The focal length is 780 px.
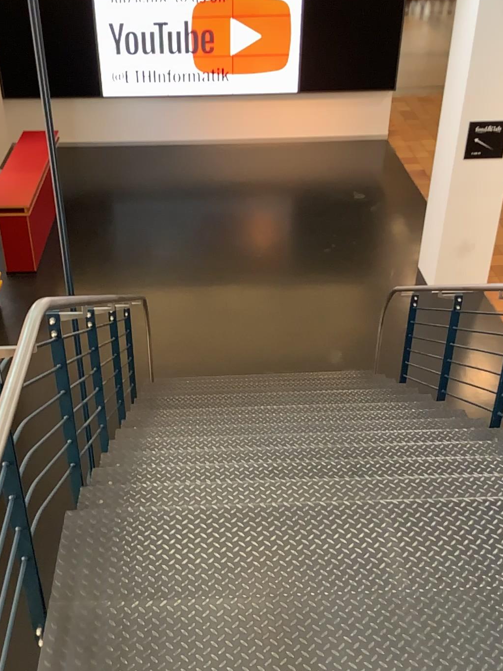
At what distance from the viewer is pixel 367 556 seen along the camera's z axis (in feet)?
8.89

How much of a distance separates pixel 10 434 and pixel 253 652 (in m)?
0.98

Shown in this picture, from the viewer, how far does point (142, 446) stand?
379 cm

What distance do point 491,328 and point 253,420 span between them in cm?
165

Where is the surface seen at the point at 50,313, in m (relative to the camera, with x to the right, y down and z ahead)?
(-0.74, -0.08, 2.84)

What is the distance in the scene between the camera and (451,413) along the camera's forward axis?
4909mm

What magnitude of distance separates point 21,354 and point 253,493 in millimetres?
1434

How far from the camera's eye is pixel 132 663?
7.71 ft

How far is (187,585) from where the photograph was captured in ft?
8.45

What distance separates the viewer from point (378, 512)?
2932mm

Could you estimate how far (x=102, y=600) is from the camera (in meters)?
2.53

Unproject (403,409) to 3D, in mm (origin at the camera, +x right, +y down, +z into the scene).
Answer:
(950, 458, 4957)

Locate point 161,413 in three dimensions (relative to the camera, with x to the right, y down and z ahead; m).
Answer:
(-0.53, 0.45, 4.58)

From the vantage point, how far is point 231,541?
274cm

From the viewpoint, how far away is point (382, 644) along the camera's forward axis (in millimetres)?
2431
